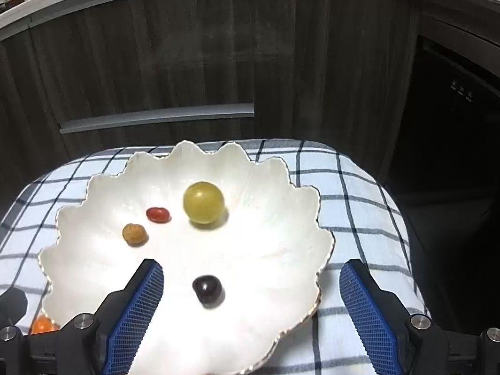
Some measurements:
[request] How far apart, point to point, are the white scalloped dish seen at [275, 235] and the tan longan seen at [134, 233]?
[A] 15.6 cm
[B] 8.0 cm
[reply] [A]
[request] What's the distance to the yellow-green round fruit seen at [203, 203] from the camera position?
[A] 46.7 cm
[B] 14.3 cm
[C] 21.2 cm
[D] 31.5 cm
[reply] [D]
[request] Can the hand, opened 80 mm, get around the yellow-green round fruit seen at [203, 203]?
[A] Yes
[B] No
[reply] [A]
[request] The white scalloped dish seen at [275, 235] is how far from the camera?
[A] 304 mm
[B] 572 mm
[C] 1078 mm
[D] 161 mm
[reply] [A]
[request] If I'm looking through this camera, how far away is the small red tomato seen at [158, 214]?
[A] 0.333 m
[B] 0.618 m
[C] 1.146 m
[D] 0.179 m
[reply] [A]
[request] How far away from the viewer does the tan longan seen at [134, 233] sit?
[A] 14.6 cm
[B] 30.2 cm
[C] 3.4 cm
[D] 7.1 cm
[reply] [B]
